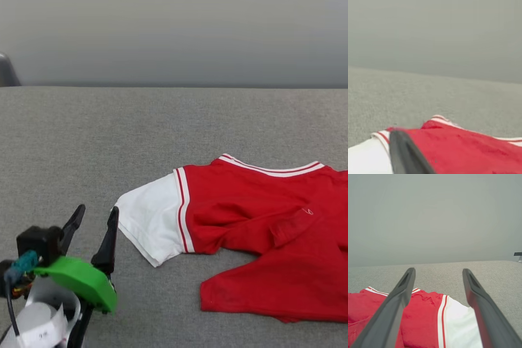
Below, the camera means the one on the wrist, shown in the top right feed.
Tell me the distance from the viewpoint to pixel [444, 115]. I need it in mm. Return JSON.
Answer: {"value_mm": 381}
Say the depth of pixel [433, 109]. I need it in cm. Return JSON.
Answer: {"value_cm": 38.3}
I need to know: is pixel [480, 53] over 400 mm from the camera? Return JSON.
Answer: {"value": true}
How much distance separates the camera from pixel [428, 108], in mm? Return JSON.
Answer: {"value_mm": 381}
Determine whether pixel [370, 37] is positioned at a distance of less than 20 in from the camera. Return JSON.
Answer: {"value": false}
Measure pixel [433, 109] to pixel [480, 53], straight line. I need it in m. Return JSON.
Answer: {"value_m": 0.438}
